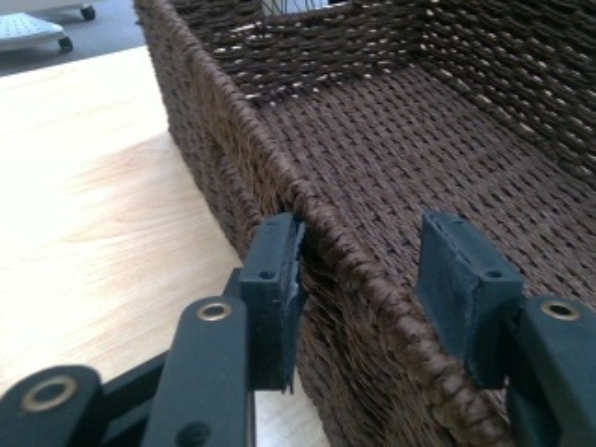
Is the spot at x=587, y=243 or is the spot at x=311, y=34 the farther one from the camera? Answer: the spot at x=311, y=34
Distance of the spot at x=501, y=218 from the lens (inches)? No need to be exact. Answer: 10 in
The spot at x=356, y=202 from the spot at x=196, y=142, distance (inches)? No need to be exact. Answer: 4 in
Let me know the depth of the spot at x=591, y=64. I need it in inches. No need to be exact. Answer: 10 in
does the spot at x=166, y=181 sit closer to the lens than the spot at x=196, y=142 does Answer: no
Less than 24 in from the camera: is that where the spot at x=356, y=202 is? Answer: yes
